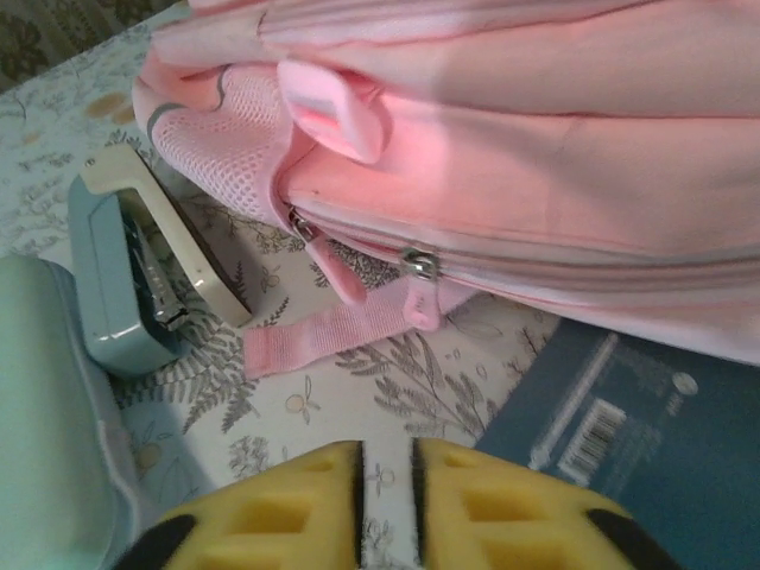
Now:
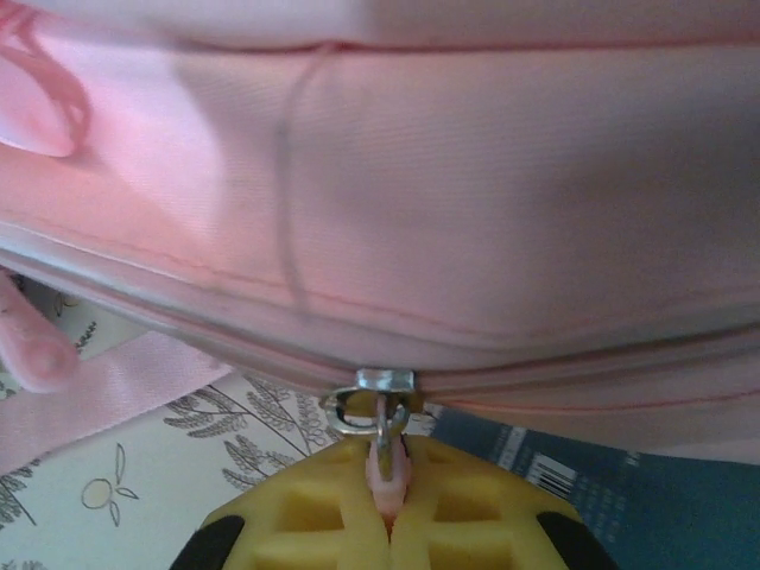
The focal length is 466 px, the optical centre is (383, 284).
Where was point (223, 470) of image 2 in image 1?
[375, 397]
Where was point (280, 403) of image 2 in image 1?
[413, 357]
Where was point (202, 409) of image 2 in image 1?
[360, 357]
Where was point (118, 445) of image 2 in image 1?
[306, 376]
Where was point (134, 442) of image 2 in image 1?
[317, 375]
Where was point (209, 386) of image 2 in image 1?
[367, 344]
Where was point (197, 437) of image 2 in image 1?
[357, 375]
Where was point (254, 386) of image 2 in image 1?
[396, 346]
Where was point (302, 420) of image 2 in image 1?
[428, 370]
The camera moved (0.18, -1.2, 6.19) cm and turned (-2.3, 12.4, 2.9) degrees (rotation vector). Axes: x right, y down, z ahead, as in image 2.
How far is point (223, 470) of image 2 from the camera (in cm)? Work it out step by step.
Match in image 1: (375, 397)
Lens distortion: small
Corrected for the turn = (375, 397) rotated by (2.3, -12.4, -2.9) degrees = (278, 383)
Parallax in y = 383 − 470 = -87 px
Pixels from centre = 383 − 284 = 99 px
Depth = (focal length × move down − pixels from centre × move ahead) / parallax = (466 × (-1.2) − 99 × 6.19) / (-87) = (-559.2 − 612.81) / (-87) = -1172.01 / (-87) = 13.5 cm
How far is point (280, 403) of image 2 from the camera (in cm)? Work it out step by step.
Match in image 1: (413, 357)
Lens distortion: small
Corrected for the turn = (413, 357) rotated by (2.3, -12.4, -2.9) degrees = (315, 339)
Parallax in y = 339 − 403 = -64 px
Pixels from centre = 339 − 284 = 55 px
Depth = (focal length × move down − pixels from centre × move ahead) / parallax = (466 × (-1.2) − 55 × 6.19) / (-64) = (-559.2 − 340.45) / (-64) = -899.65 / (-64) = 14.1 cm
